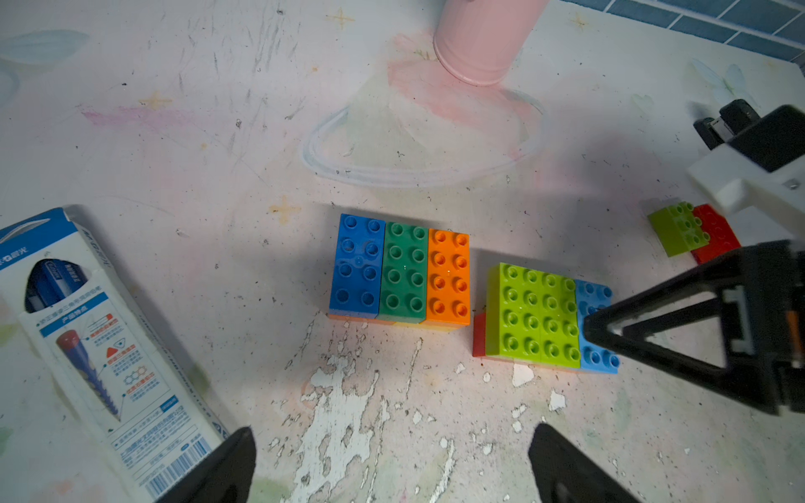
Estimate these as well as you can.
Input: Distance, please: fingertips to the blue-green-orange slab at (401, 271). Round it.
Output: Approximately 0.11 m
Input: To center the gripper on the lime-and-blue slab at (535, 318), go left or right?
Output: Right
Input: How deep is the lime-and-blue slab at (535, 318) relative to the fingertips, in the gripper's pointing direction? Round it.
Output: Approximately 0.10 m
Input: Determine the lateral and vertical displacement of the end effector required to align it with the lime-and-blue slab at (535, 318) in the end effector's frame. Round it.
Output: 0.10 m to the right and 0.03 m down
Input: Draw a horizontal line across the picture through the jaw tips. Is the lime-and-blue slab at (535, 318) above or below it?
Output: Above
